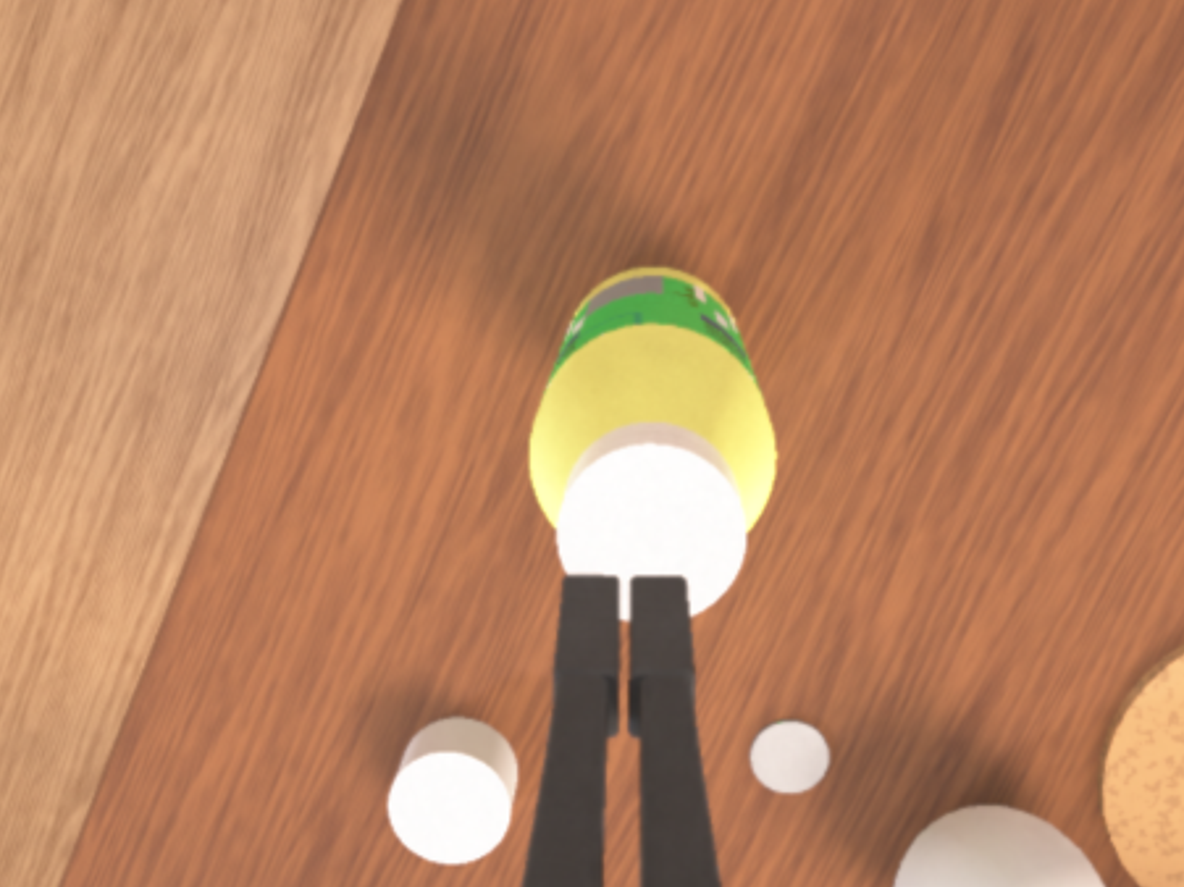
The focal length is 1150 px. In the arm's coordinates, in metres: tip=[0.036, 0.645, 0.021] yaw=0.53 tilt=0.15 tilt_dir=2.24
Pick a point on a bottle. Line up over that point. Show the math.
Bottle: at (652, 436)
Where the gripper would land: (631, 486)
Offset right in the image ≈ 0.004 m
Offset up in the image ≈ 0.007 m
Image right, in the arm's axes = (cos(yaw), sin(yaw)) = (cos(0.53), sin(0.53)) = (0.863, 0.506)
Image up, in the arm's axes = (-sin(yaw), cos(yaw)) = (-0.506, 0.863)
Move = offset right · image right + offset up · image up = 0.004 · (0.863, 0.506) + 0.007 · (-0.506, 0.863) = (0.000, 0.008) m
Target = tip + move = (0.036, 0.645) + (0.000, 0.008) = (0.036, 0.653) m
Length of the move = √(0.000² + 0.008²) = 0.008 m
Lined up before the move (within 0.02 m)? 0.008 < 0.02, so yes
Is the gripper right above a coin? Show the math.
Coin: at (788, 754)
Where the gripper would land: (631, 486)
Offset right in the image ≈ 0.044 m
Offset up in the image ≈ -0.124 m
Image right, in the arm's axes = (cos(yaw), sin(yaw)) = (cos(0.53), sin(0.53)) = (0.863, 0.506)
Image up, in the arm's axes = (-sin(yaw), cos(yaw)) = (-0.506, 0.863)
Move = offset right · image right + offset up · image up = 0.044 · (0.863, 0.506) + (-0.124) · (-0.506, 0.863) = (0.101, -0.085) m
Target = tip + move = (0.036, 0.645) + (0.101, -0.085) = (0.137, 0.560) m
Length of the move = √(0.101² + (-0.085)²) = 0.132 m
Lined up (within 0.02 m)? 0.132 ≥ 0.02, so no
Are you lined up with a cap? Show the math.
Cap: at (452, 791)
Where the gripper would land: (631, 486)
Offset right in the image ≈ -0.049 m
Offset up in the image ≈ -0.128 m
Image right, in the arm's axes = (cos(yaw), sin(yaw)) = (cos(0.53), sin(0.53)) = (0.863, 0.506)
Image up, in the arm's axes = (-sin(yaw), cos(yaw)) = (-0.506, 0.863)
Move = offset right · image right + offset up · image up = -0.049 · (0.863, 0.506) + (-0.128) · (-0.506, 0.863) = (0.022, -0.135) m
Target = tip + move = (0.036, 0.645) + (0.022, -0.135) = (0.058, 0.510) m
Length of the move = √(0.022² + (-0.135)²) = 0.137 m
Lined up (within 0.02 m)? 0.137 ≥ 0.02, so no
